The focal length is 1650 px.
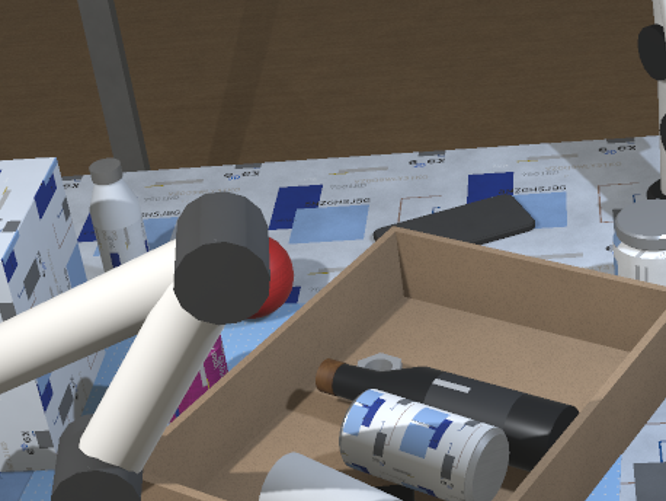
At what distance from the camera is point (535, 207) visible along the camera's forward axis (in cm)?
169.4

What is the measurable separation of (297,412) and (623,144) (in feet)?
1.82

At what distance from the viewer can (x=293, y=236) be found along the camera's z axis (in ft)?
5.61

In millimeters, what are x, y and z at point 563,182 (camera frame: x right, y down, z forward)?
(242, -71, 1731)

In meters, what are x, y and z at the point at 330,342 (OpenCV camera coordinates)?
(-0.002, 0.083, 1.484)

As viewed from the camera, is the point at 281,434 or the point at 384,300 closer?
the point at 281,434

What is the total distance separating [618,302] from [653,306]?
0.109ft

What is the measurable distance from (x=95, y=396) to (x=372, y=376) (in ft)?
0.90

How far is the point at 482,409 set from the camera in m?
1.31

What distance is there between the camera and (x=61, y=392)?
1430 millimetres

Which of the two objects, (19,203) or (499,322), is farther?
(499,322)

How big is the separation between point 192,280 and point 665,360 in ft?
1.76

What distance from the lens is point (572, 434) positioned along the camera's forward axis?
1.24 metres

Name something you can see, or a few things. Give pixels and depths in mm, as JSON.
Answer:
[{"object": "box", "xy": [3, 278], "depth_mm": 1318}, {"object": "bottle", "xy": [115, 216], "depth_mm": 1587}, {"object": "phone", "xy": [473, 222], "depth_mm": 1669}, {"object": "can", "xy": [425, 449], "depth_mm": 1259}]

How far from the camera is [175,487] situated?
4.105ft

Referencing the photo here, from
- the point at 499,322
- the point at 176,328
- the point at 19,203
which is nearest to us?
the point at 176,328

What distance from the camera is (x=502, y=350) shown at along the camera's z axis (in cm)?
147.6

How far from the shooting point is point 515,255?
1474 mm
